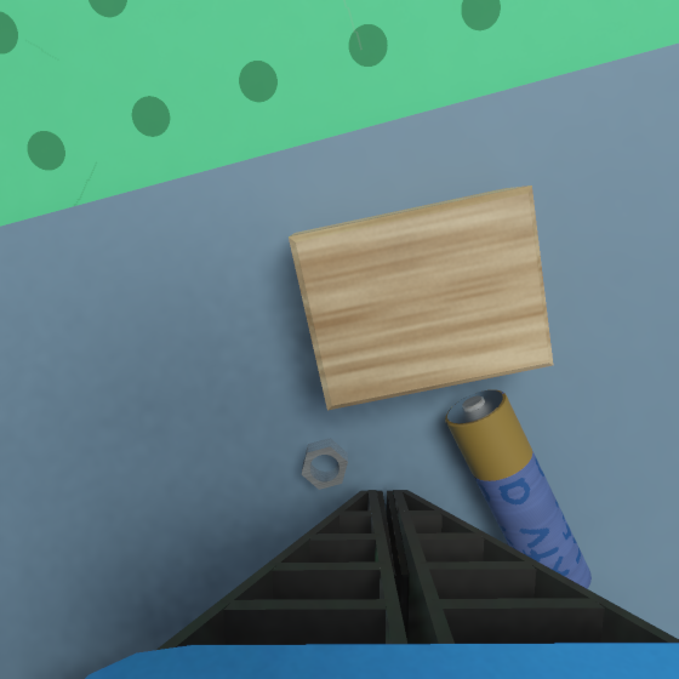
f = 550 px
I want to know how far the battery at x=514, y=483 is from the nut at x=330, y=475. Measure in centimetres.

They're about 4.1 centimetres apart.

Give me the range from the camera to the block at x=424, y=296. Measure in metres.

About 0.102 metres.

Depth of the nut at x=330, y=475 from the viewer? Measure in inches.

Roughly 5.0 inches.

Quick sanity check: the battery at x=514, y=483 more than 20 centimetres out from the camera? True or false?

False.

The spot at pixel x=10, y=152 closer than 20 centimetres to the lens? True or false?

True.

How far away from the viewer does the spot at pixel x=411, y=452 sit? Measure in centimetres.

I'd estimate 13.0 centimetres.

